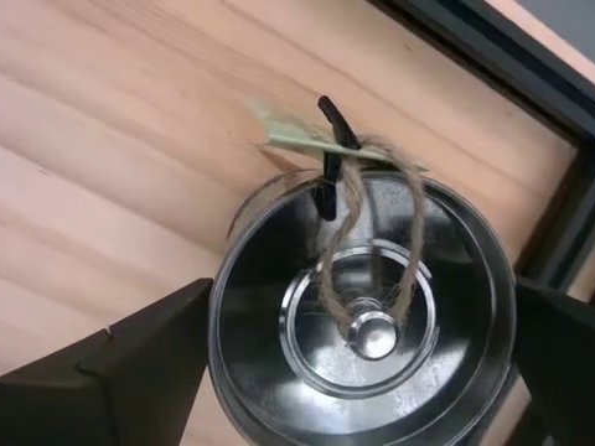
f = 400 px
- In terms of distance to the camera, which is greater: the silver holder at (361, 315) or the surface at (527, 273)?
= surface at (527, 273)
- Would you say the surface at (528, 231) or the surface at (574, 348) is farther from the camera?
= surface at (528, 231)
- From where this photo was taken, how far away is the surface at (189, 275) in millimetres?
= 191
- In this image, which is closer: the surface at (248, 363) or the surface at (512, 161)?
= surface at (248, 363)
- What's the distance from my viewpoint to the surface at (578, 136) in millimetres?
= 199
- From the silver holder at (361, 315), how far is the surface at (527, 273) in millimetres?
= 157
